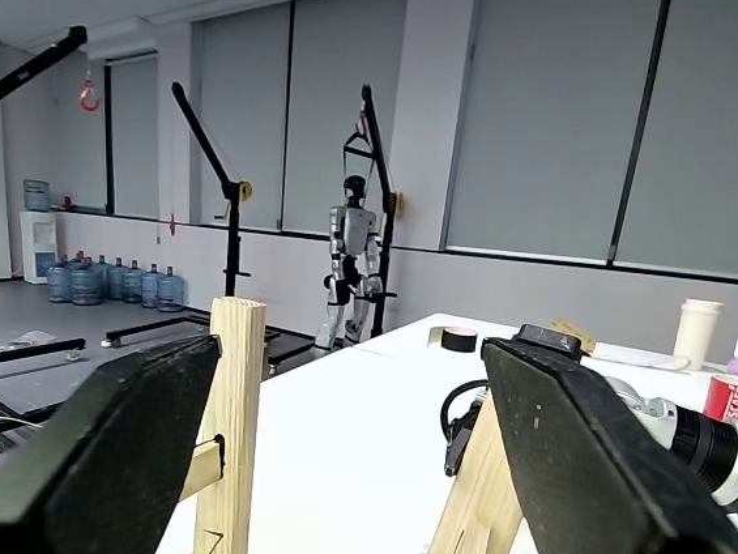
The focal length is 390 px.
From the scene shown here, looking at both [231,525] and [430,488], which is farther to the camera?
[430,488]

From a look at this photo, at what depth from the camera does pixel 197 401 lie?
84mm

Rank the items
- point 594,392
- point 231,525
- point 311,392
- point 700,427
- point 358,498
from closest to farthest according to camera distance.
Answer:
1. point 594,392
2. point 231,525
3. point 700,427
4. point 358,498
5. point 311,392

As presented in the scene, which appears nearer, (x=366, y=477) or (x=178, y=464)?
(x=178, y=464)

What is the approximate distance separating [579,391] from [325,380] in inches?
26.26

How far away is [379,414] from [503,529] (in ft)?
1.390

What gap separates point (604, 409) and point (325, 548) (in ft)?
1.191

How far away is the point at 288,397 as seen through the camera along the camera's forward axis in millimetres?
616

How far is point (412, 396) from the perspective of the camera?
675 mm

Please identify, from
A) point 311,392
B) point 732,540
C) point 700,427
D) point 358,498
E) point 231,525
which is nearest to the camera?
point 732,540

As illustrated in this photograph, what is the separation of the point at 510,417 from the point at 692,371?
1.263 meters

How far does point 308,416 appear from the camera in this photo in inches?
22.33

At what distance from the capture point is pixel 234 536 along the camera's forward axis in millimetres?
198

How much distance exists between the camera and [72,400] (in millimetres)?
59

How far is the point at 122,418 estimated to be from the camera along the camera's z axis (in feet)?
0.190

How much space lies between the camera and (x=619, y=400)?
0.208 ft

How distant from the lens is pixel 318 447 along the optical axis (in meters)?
0.489

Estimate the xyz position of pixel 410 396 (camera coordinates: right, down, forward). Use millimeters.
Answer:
(73, 209, 674)

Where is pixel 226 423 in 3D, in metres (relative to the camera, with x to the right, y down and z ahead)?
(-0.071, 0.073, 0.190)

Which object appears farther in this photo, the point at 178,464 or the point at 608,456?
the point at 178,464

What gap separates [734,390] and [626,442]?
0.885 meters

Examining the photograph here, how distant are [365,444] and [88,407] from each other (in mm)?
499

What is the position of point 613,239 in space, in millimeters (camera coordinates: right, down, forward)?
(1377, -203, 2304)
